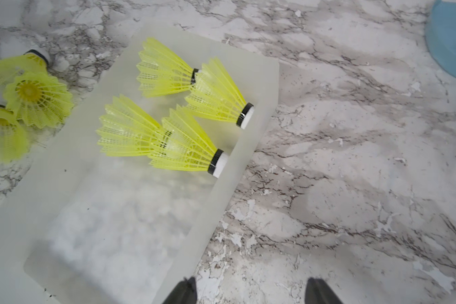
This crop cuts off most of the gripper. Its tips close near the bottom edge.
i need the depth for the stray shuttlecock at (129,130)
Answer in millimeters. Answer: 218
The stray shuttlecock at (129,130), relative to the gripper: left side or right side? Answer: left
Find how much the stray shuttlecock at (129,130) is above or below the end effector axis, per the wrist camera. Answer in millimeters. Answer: up 18
